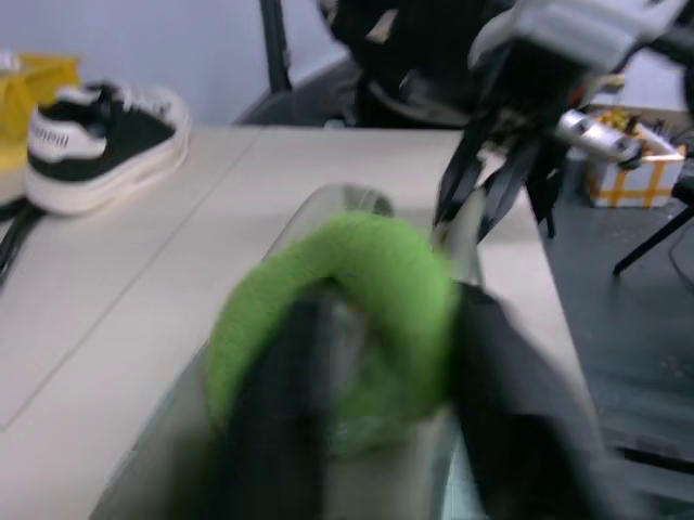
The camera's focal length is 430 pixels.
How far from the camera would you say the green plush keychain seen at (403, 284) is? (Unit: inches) 3.3
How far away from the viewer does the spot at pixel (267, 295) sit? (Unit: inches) 3.6
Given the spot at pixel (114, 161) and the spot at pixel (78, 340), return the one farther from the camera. spot at pixel (114, 161)
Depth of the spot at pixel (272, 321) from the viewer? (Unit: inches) 3.4
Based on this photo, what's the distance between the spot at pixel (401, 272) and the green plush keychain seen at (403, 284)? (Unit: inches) 0.1
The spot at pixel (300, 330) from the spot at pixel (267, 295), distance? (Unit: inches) 0.8
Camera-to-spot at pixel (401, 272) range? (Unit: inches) 3.3
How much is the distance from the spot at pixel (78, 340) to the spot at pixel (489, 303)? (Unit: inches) 13.8
